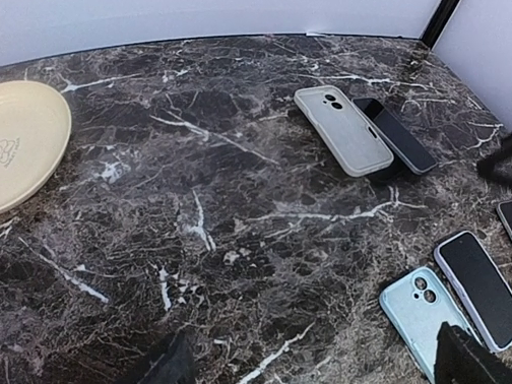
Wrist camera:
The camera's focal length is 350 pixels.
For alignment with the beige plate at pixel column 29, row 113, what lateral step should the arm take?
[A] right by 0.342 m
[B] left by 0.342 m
[B] left by 0.342 m
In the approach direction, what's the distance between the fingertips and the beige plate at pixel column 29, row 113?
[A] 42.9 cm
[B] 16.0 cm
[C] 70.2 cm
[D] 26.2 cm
[D] 26.2 cm
